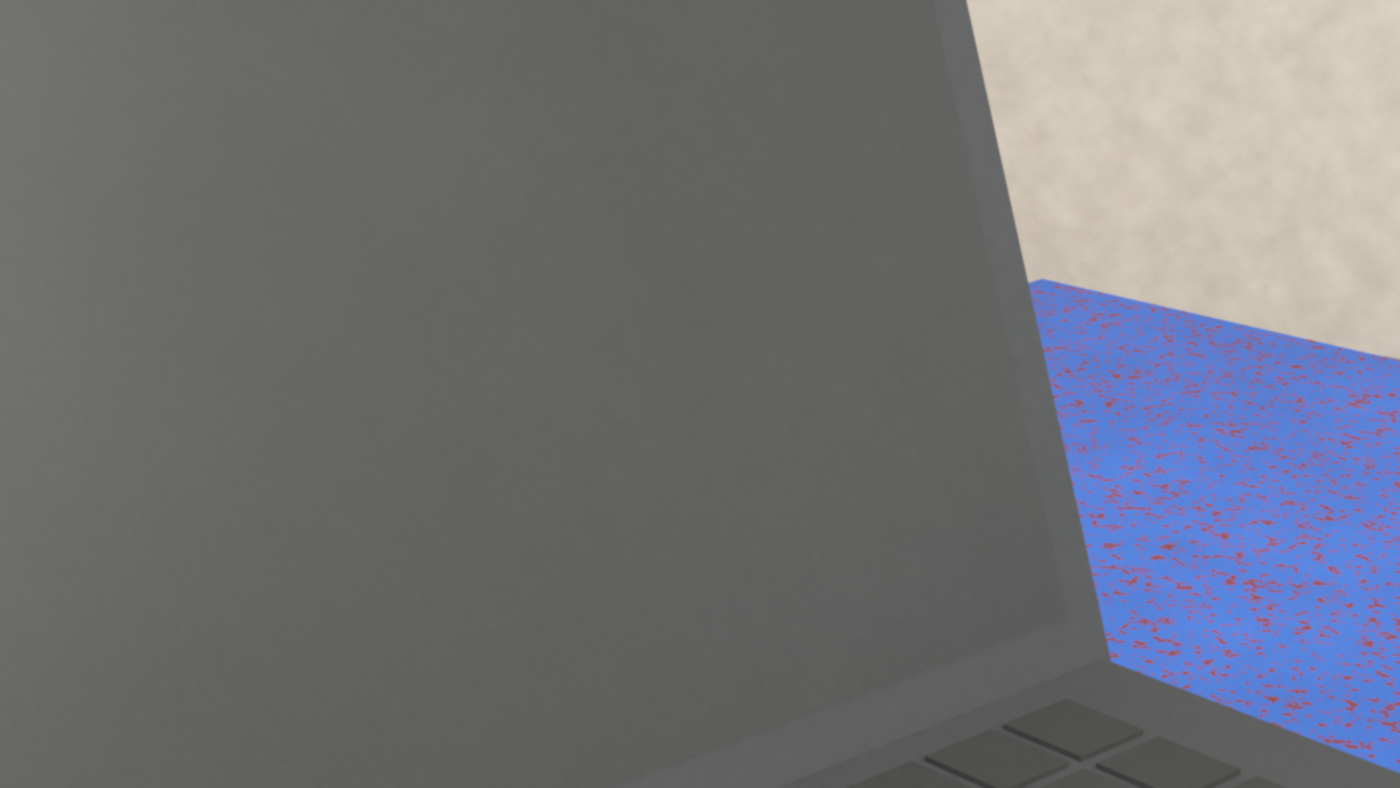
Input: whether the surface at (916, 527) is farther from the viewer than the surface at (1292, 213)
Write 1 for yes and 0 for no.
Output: 0
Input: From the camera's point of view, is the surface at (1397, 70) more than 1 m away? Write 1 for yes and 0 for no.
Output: 1
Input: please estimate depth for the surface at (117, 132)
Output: approx. 0.34 m
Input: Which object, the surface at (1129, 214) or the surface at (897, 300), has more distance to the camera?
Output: the surface at (1129, 214)
